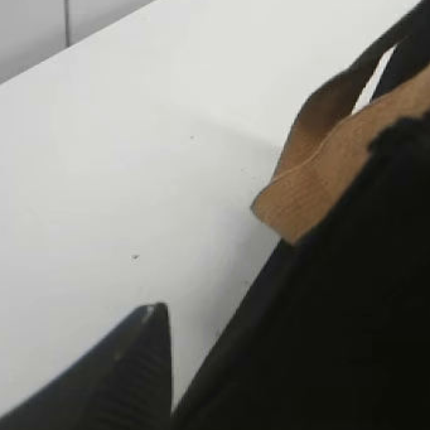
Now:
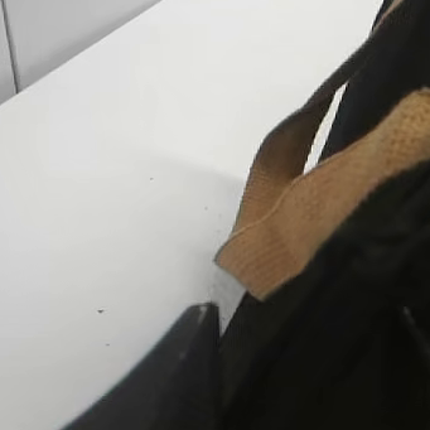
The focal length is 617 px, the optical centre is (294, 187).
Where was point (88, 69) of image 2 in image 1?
[136, 30]
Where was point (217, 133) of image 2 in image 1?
[256, 99]
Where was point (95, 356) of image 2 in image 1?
[125, 296]
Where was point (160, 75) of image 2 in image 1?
[205, 40]
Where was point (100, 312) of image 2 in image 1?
[134, 258]
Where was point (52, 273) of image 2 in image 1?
[89, 216]
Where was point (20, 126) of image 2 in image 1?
[68, 78]
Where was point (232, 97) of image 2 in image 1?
[273, 67]
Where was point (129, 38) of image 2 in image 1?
[177, 3]
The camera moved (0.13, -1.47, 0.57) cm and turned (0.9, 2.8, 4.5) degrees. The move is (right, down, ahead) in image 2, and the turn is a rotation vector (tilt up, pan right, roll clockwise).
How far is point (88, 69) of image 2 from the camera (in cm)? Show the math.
Match in image 1: (136, 30)
Lens distortion: small
With the camera's turn undone = (136, 30) rotated by (-0.9, -2.8, -4.5) degrees = (92, 52)
Parallax in y = 52 - 69 = -17 px
Pixels from centre = 52 - 187 = -135 px
Depth = (focal length · move down - pixels from centre · move ahead) / parallax = (617 · (-1.47) - (-135) · 0.57) / (-17) = (-906.99 - (-76.95)) / (-17) = -830.04 / (-17) = 48.8 cm
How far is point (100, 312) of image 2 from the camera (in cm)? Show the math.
Match in image 1: (134, 258)
Lens distortion: small
With the camera's turn undone = (134, 258) rotated by (-0.9, -2.8, -4.5) degrees = (108, 283)
Parallax in y = 283 - 312 = -29 px
Pixels from centre = 283 - 187 = 96 px
Depth = (focal length · move down - pixels from centre · move ahead) / parallax = (617 · (-1.47) - 96 · 0.57) / (-29) = (-906.99 - 54.72) / (-29) = -961.71 / (-29) = 33.2 cm
